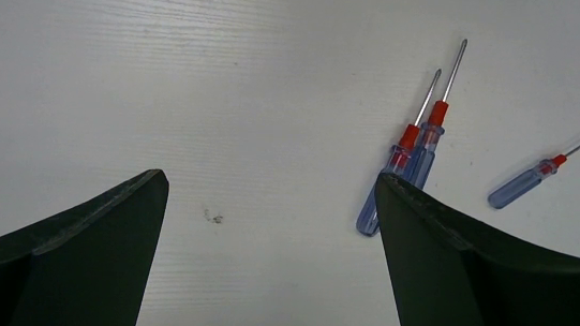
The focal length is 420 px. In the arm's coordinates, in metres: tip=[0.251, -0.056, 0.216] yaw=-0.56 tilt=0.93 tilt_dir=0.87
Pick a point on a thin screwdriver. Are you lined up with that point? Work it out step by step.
Thin screwdriver: at (546, 167)
Going straight down, the gripper lands at: (236, 161)
Gap right in the picture: about 0.282 m
Gap up in the picture: about -0.007 m
Picture right, in the arm's axes = (cos(yaw), sin(yaw)) = (cos(-0.56), sin(-0.56)) = (0.847, -0.531)
Picture up, in the arm's axes = (-sin(yaw), cos(yaw)) = (0.531, 0.847)
Move = gap right * picture right + gap up * picture up = 0.282 * (0.847, -0.531) + (-0.007) * (0.531, 0.847) = (0.235, -0.156) m
Goal = tip + move = (0.251, -0.056) + (0.235, -0.156) = (0.486, -0.212) m
Distance to move = sqrt(0.235^2 + (-0.156)^2) = 0.282 m
Lined up (within 0.02 m)? 0.282 >= 0.02, so no
